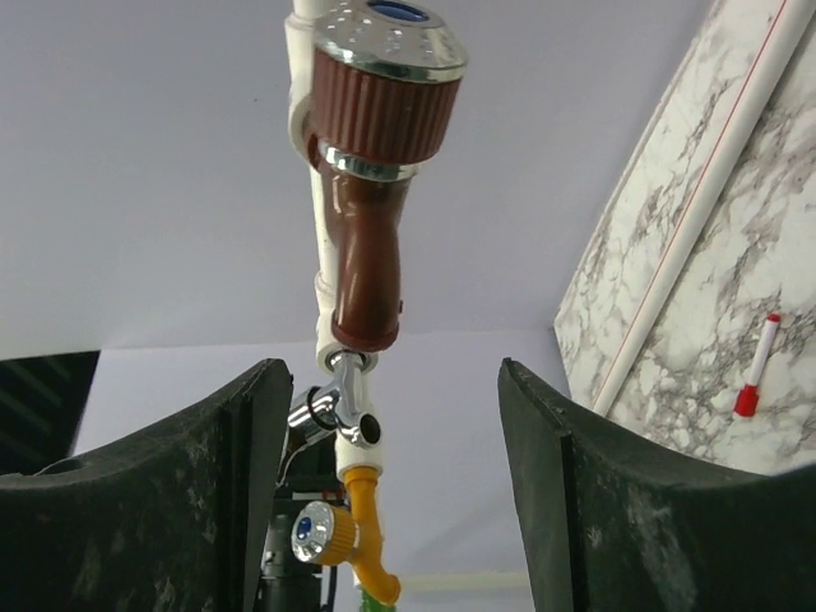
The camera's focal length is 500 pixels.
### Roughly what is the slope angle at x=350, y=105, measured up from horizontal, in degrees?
61

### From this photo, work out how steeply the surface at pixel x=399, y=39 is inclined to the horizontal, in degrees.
80

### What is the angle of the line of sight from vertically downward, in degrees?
86

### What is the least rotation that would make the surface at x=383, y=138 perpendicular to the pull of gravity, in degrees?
88

